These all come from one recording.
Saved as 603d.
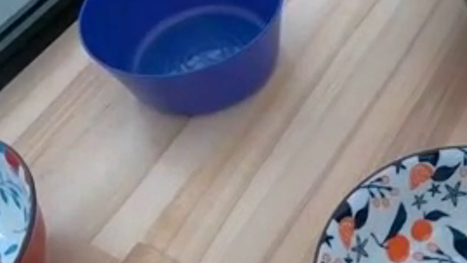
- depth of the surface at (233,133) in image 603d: 335 millimeters
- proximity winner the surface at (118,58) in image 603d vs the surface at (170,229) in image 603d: the surface at (170,229) in image 603d
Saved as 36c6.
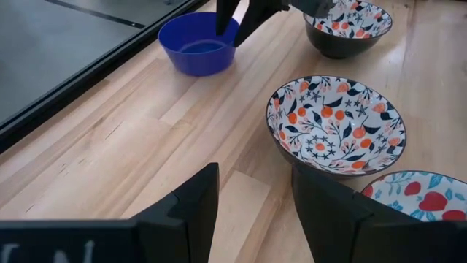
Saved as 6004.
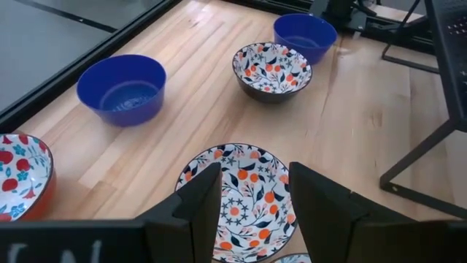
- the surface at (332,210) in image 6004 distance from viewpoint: 68 millimeters
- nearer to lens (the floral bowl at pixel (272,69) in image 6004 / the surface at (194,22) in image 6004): the floral bowl at pixel (272,69) in image 6004
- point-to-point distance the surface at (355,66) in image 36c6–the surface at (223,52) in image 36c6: 195 millimeters
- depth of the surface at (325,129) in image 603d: 321 millimeters
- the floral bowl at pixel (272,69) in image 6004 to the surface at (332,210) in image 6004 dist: 357 millimeters
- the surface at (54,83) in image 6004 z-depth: 363 millimeters
